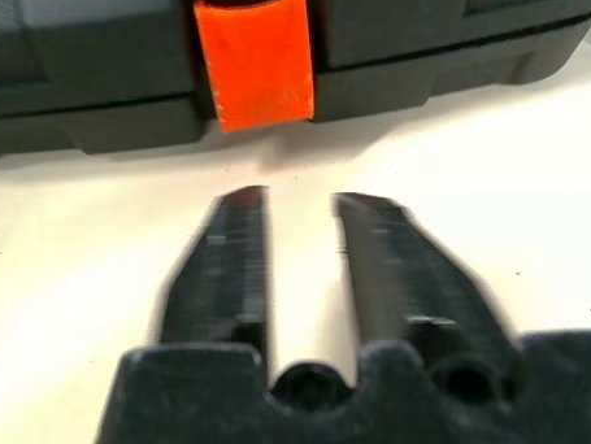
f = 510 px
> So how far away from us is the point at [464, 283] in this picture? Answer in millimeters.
80 mm
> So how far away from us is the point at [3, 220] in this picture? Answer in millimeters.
153 mm
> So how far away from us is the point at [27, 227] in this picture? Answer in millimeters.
151 mm
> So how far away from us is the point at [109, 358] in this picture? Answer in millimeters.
129 mm
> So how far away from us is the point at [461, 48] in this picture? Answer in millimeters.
149 mm
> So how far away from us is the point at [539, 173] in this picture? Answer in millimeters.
158 mm
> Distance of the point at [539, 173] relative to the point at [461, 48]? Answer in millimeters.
45 mm
